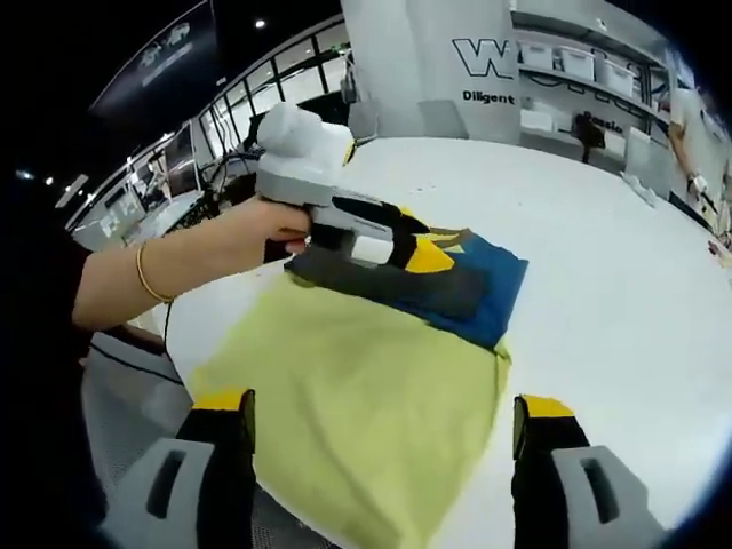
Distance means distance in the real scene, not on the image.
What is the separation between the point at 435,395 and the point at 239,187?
2.766 meters

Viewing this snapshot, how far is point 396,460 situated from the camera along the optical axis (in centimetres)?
17.0

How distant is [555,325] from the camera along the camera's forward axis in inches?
8.95

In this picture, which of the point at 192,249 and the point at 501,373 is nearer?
the point at 192,249

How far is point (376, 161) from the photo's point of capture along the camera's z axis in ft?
2.437

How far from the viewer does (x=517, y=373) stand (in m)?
0.203

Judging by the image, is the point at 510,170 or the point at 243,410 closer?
the point at 243,410

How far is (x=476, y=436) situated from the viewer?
0.171m

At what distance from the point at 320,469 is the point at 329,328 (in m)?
0.164

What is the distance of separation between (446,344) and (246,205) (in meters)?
0.232

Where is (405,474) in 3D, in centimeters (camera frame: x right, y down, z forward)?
(2.3, 16.1, 15.9)

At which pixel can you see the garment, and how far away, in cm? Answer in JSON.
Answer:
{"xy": [366, 399], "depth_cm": 21.7}

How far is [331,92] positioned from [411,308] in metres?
3.798

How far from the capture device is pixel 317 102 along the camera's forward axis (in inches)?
102.30

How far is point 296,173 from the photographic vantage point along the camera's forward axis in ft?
0.494

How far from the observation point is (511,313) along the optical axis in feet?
0.830

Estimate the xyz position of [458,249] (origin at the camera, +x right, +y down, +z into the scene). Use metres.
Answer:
(0.118, -0.053, 0.341)

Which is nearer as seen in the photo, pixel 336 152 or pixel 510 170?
pixel 336 152
